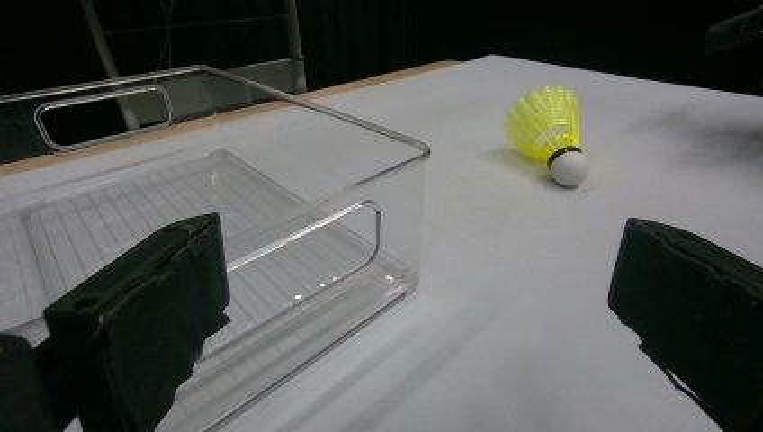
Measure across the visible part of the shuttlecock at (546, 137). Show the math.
True size ≈ 5.0 cm
Edges: (514, 143), (578, 133)
Size in the image = √((578 - 514)² + (143 - 133)²) = 65 px
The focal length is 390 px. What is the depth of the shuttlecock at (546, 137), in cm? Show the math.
Distance from the camera = focal length · true size / size in the image = 390 · 5.0 / 65 = 30.0 cm
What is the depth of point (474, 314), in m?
0.196
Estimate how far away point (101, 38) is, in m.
1.436
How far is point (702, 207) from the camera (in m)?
0.277
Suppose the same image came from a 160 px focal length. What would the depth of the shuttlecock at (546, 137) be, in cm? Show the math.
Distance from the camera = focal length · true size / size in the image = 160 · 5.0 / 65 = 12.3 cm
